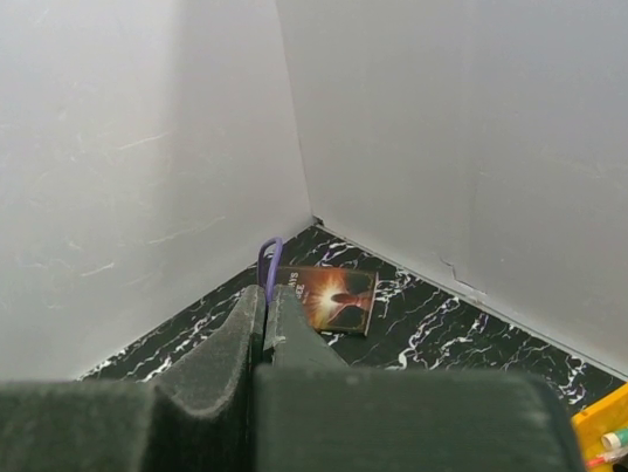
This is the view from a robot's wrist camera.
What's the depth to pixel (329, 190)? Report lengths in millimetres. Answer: 1084 mm
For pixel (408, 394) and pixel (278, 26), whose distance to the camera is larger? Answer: pixel (278, 26)
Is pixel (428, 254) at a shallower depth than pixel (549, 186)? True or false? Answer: false
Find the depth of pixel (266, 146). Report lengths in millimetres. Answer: 1019 mm
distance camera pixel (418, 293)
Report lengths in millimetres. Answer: 929 mm
